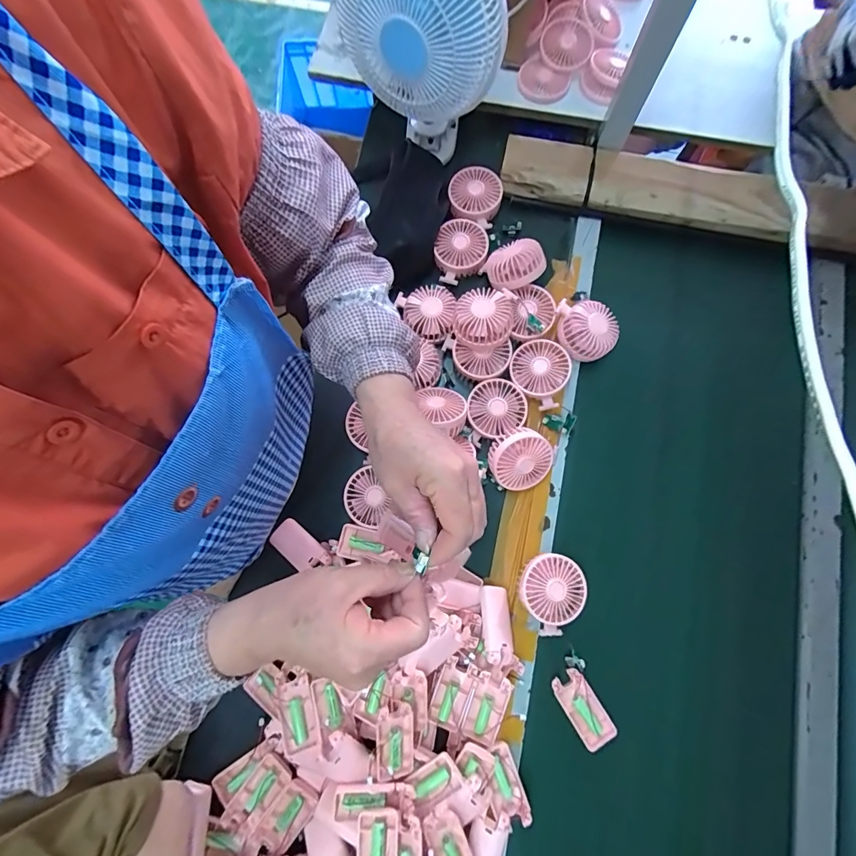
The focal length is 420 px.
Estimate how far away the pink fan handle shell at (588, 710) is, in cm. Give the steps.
Edges: (557, 677), (601, 748)
True span ≈ 11.1 cm
Span in the image = √((601 - 557)² + (748 - 677)²) = 84 px
Distance from the camera = focal length · true span / span in the image = 420 · 11.1 / 84 = 55.5 cm
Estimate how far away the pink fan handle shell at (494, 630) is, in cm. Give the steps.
Edges: (494, 585), (497, 666)
True span ≈ 10.8 cm
Span in the image = √((497 - 494)² + (666 - 585)²) = 81 px
Distance from the camera = focal length · true span / span in the image = 420 · 10.8 / 81 = 56.0 cm
